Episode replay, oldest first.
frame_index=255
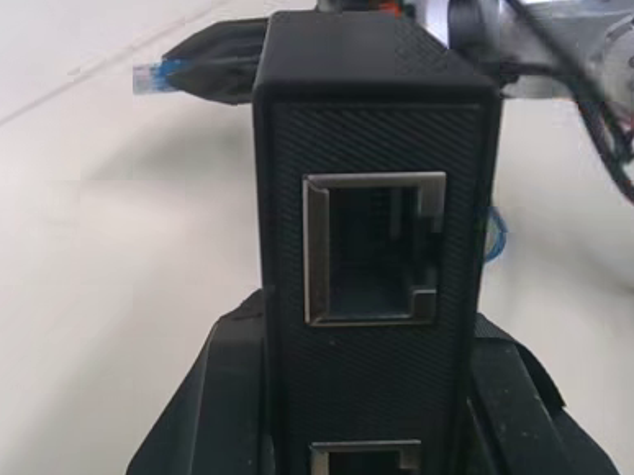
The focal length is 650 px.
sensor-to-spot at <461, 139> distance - 6.2cm.
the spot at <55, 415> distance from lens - 20.9cm.
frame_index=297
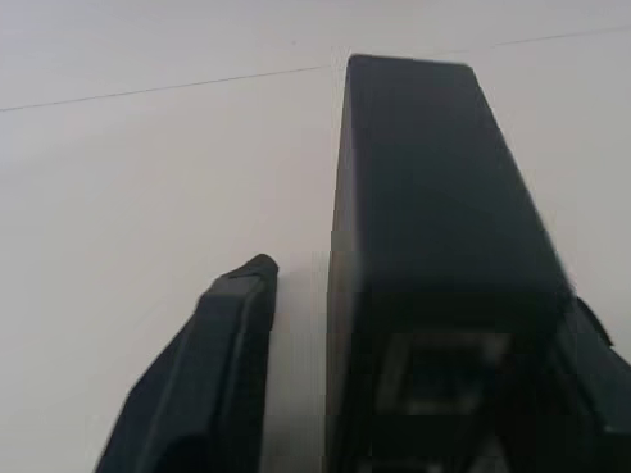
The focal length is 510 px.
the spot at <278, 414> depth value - 8.7cm.
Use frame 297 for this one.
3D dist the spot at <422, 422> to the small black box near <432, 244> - 2.7cm.
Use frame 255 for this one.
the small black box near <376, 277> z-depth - 6.5cm.
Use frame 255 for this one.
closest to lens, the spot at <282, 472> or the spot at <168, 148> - The spot at <282, 472>.
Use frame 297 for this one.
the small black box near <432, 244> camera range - 5.3cm.
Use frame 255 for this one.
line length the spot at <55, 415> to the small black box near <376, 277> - 18.0cm.
